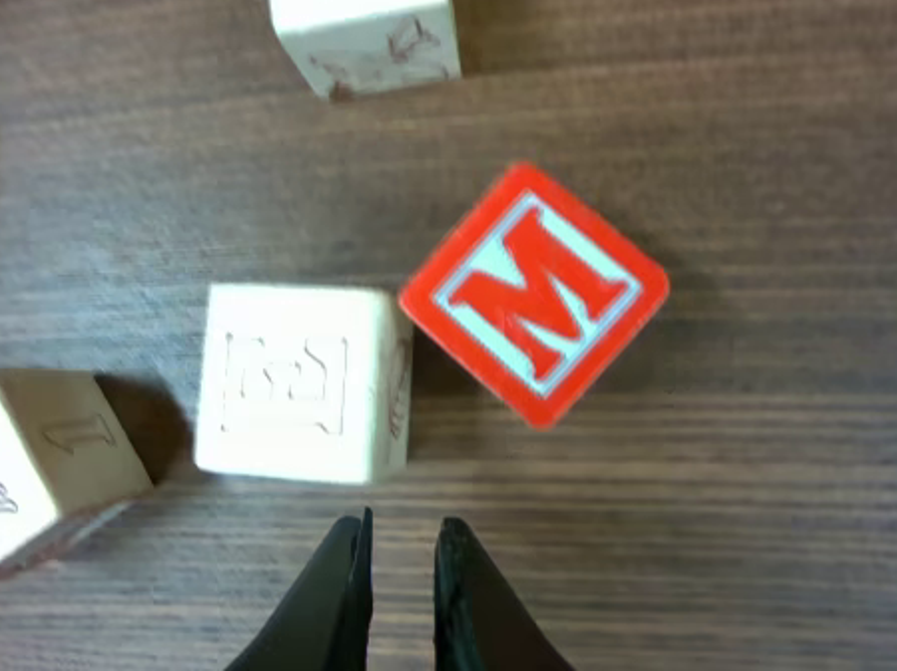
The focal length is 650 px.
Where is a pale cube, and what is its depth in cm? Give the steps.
Location: (361, 4)
Edges: (275, 30), (451, 8)
Apparent size = √((451 - 275)² + (30 - 8)²) = 177 px
True size ≈ 3.0 cm
Depth = focal length × true size / apparent size = 650 × 3.0 / 177 = 11.0 cm
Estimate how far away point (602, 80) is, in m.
0.131
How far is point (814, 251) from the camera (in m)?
0.121
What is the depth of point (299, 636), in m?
0.060
